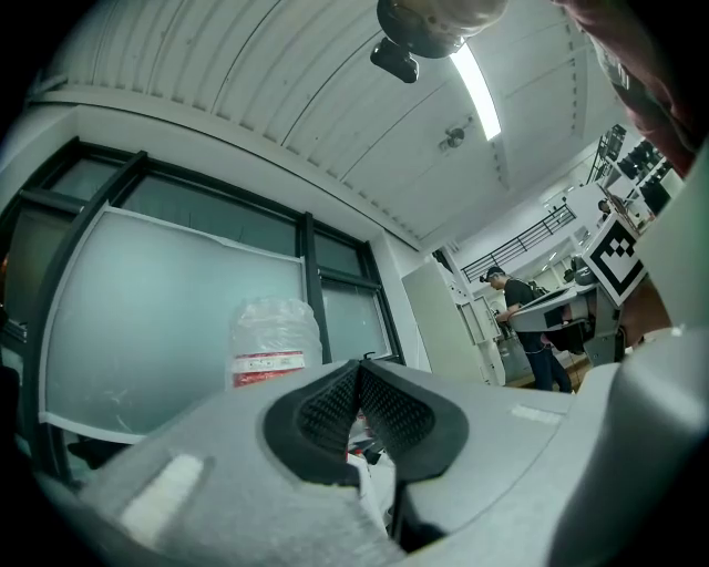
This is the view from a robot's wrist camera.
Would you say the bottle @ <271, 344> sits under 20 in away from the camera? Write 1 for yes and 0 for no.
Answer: 1
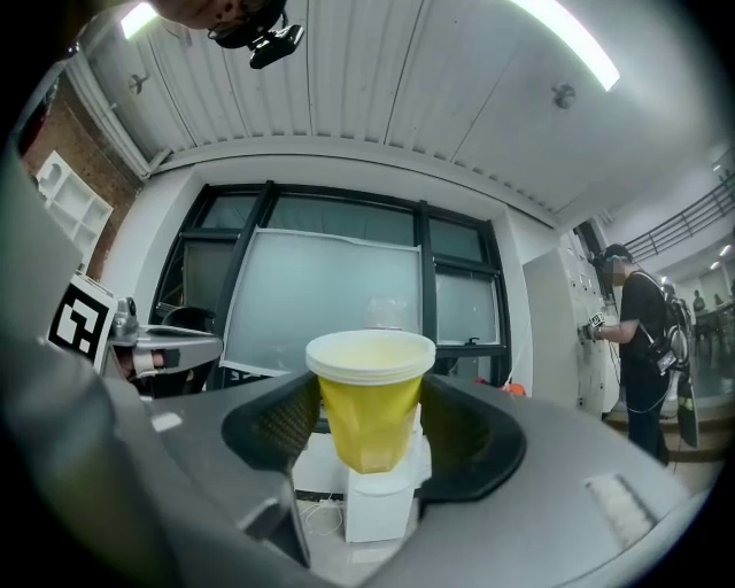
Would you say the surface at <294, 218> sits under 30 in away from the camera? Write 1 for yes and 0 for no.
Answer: 0
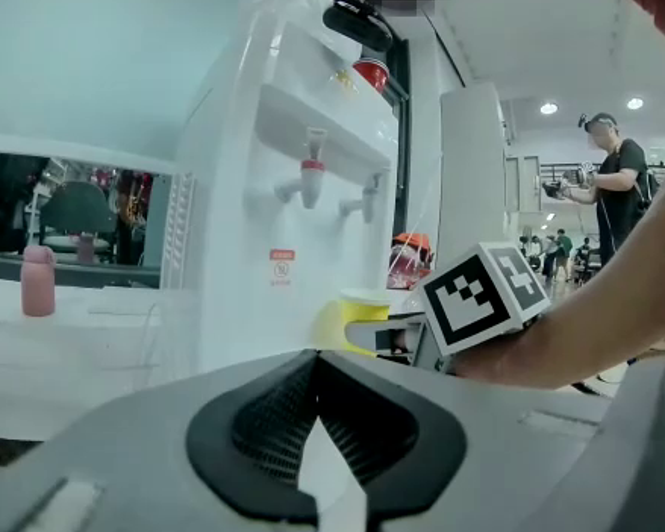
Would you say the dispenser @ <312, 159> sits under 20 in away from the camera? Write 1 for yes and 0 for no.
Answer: 1
